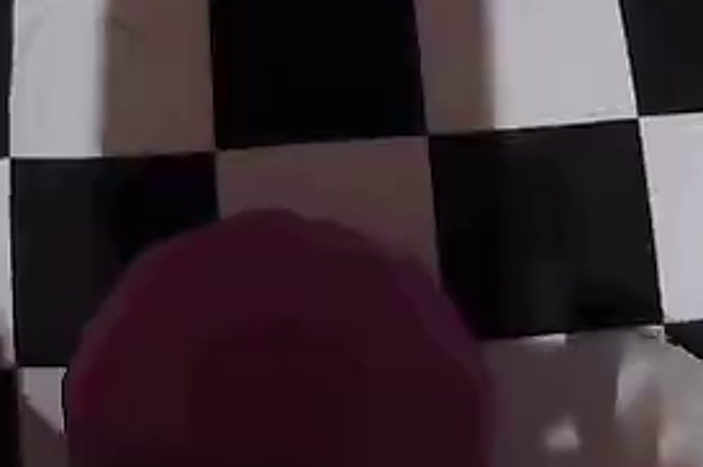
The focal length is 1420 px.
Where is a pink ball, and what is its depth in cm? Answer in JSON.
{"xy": [278, 386], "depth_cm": 9.9}
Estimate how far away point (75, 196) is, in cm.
13.0
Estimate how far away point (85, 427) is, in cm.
10.1
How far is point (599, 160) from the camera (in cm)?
13.5
